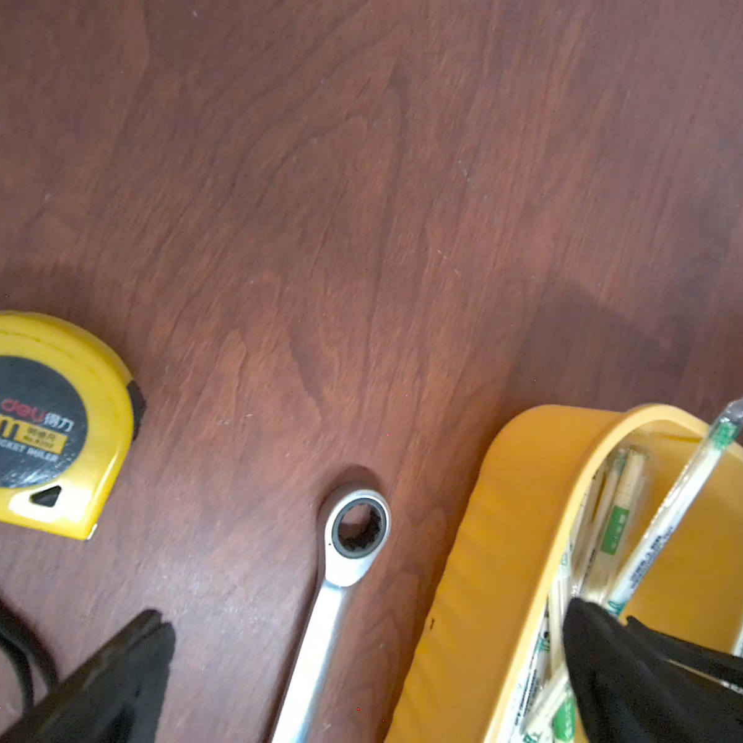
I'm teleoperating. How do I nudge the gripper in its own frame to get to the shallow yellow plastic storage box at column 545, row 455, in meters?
right by 0.074 meters, down by 0.023 meters and forward by 0.086 meters
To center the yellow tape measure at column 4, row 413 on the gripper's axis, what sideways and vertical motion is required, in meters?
left by 0.100 meters and up by 0.029 meters
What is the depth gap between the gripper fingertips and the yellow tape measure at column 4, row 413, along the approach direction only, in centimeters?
approx. 3.3 centimeters
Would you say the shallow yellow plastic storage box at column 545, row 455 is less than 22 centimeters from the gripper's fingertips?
yes
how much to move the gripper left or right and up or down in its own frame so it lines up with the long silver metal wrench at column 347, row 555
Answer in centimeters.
left by 1.2 centimeters and down by 5.7 centimeters
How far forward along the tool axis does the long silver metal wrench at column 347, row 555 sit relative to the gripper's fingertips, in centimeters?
approx. 6.5 centimeters
